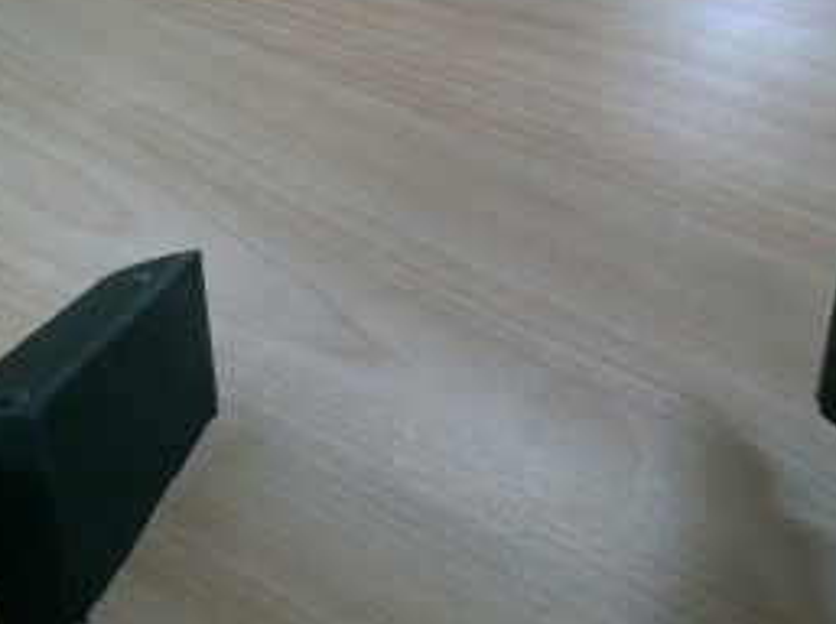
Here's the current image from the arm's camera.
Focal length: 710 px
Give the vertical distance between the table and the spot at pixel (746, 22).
0.0 cm
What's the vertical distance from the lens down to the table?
10.4 cm
